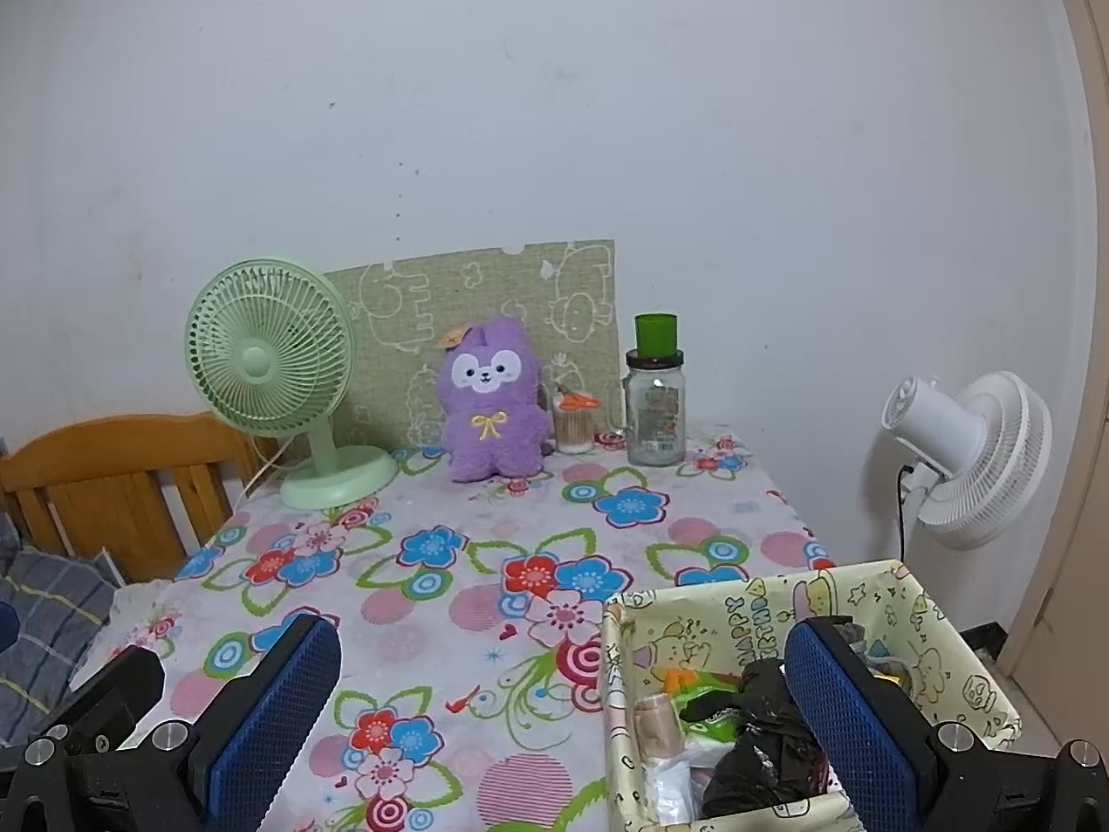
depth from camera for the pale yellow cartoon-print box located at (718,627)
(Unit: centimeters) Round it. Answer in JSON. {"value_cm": 30}
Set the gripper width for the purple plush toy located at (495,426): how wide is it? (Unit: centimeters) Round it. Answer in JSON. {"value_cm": 13}
